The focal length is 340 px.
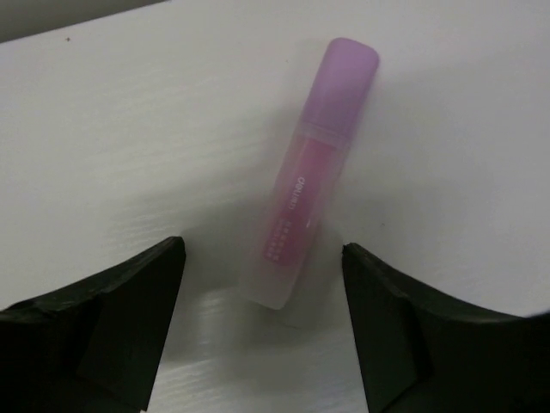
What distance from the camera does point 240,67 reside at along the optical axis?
157 millimetres

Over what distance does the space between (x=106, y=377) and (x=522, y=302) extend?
0.564ft

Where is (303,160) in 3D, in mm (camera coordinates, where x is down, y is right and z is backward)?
(-22, 13, -151)

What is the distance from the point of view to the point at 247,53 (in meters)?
0.157

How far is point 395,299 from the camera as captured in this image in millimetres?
84

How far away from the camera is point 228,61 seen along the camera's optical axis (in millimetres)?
157

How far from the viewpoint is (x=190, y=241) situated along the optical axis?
0.154 m

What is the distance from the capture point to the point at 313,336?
0.503 feet

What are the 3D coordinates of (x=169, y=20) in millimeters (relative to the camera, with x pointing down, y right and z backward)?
(-89, -49, -157)

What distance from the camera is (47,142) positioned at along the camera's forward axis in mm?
155

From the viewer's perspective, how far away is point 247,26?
157 millimetres

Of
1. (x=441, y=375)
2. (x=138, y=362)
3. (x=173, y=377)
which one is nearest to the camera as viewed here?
(x=441, y=375)

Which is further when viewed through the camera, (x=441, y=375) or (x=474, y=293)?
(x=474, y=293)

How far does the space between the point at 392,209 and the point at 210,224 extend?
3.31 inches

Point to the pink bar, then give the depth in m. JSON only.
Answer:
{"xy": [309, 185], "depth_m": 0.152}

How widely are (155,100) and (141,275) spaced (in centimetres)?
8.9

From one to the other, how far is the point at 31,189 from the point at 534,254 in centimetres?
23.5

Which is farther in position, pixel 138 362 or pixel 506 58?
pixel 506 58
